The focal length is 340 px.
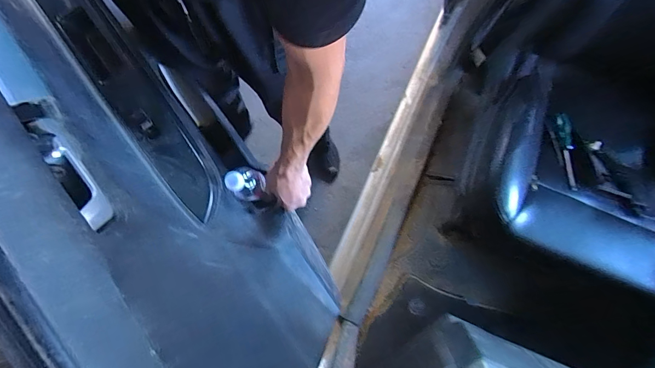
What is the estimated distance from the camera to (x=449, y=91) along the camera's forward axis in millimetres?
994

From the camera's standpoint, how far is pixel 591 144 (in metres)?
0.769

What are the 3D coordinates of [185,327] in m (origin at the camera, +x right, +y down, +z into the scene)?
(-0.130, 0.131, 0.310)

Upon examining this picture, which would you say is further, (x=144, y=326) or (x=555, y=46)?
(x=555, y=46)

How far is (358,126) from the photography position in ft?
5.042

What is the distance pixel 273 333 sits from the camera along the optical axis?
440mm

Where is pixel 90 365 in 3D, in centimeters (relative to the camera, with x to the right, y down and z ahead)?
(-17.2, 13.2, 24.6)

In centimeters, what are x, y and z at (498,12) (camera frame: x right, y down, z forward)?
(44.1, -44.1, 87.4)

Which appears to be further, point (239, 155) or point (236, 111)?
point (236, 111)

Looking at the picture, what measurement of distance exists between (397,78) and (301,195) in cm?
105.6

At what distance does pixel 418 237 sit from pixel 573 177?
389mm

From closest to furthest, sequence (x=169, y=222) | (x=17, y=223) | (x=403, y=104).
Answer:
(x=17, y=223)
(x=169, y=222)
(x=403, y=104)

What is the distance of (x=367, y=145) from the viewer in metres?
1.480

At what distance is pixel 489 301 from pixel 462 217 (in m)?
0.248

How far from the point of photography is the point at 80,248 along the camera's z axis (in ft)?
0.886

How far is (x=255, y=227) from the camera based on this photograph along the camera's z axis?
2.108 feet

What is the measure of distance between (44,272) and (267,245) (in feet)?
1.215

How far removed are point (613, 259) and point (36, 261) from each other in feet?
3.149

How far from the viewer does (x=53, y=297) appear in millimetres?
252

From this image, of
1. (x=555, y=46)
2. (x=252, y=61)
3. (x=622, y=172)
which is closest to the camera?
(x=252, y=61)

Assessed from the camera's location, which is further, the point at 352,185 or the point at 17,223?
the point at 352,185

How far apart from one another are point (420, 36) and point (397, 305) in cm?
121.5

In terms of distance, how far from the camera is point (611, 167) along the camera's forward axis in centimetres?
75.4
